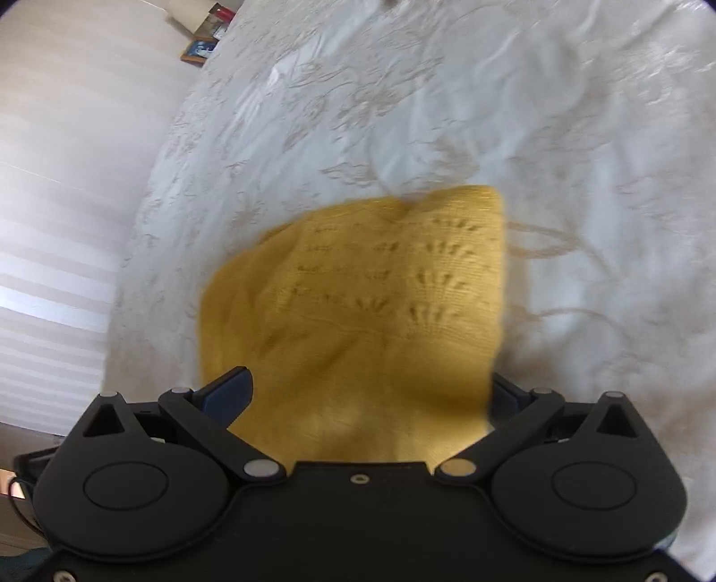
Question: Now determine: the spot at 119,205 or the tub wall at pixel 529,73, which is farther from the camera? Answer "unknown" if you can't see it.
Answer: unknown

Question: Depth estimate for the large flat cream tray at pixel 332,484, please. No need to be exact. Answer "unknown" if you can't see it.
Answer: unknown

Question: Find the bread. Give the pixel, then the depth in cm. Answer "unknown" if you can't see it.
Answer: unknown

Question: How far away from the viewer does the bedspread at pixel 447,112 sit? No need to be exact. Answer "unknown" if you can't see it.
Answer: Approximately 16 centimetres.

